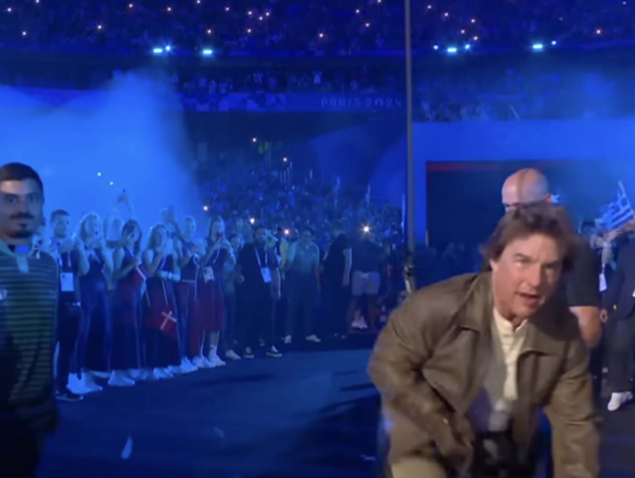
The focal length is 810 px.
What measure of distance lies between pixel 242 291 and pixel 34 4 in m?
12.2

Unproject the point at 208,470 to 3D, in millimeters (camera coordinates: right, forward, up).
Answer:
(-727, 5355, -1543)

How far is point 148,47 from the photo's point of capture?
18.5 metres

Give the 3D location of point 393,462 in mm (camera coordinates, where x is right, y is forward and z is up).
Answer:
(218, 2284, -635)

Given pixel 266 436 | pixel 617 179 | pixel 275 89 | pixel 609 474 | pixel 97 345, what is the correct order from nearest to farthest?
1. pixel 609 474
2. pixel 266 436
3. pixel 97 345
4. pixel 617 179
5. pixel 275 89

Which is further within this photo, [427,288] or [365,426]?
[365,426]

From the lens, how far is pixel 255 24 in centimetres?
2008

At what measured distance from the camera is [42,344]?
300cm

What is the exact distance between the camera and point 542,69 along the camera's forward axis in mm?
17533

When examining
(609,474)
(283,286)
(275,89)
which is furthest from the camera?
(275,89)

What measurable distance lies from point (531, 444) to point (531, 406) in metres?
0.21

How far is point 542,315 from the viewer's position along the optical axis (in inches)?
91.0

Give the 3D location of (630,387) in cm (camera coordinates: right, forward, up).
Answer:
(278, 714, -132)

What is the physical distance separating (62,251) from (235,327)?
3.30 m

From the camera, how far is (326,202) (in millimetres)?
16316

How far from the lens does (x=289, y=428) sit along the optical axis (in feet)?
21.6

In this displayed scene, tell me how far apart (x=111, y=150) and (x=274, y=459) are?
38.6 feet

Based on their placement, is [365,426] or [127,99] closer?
[365,426]

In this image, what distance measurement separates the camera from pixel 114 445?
607 centimetres

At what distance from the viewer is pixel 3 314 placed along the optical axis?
9.54 ft

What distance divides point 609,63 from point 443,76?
351 centimetres

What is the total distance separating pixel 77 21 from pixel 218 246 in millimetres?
11479

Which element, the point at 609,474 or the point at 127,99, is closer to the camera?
the point at 609,474
